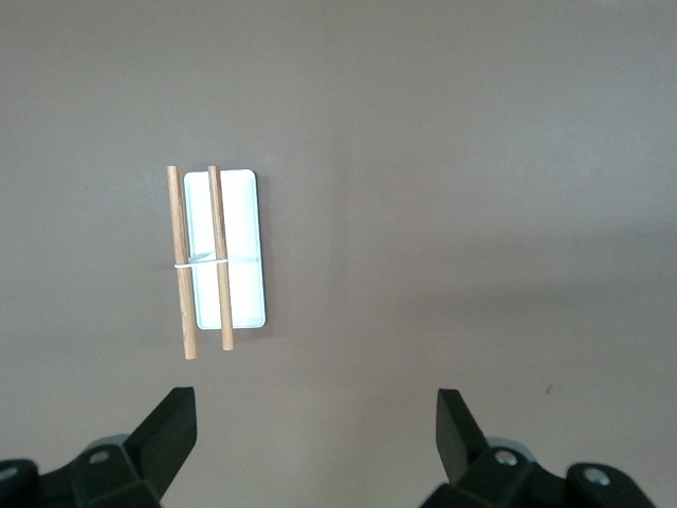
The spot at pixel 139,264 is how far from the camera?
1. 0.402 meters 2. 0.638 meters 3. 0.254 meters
2. 0.638 meters
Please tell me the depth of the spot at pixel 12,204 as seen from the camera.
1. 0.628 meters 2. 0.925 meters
1. 0.628 meters
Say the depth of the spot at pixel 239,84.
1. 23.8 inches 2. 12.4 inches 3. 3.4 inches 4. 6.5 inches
1. 23.8 inches
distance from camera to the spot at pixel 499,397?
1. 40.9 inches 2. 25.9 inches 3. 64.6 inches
2. 25.9 inches
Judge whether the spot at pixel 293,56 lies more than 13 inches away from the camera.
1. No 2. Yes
2. Yes
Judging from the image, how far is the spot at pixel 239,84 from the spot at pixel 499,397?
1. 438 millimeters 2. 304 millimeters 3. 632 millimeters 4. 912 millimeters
3. 632 millimeters
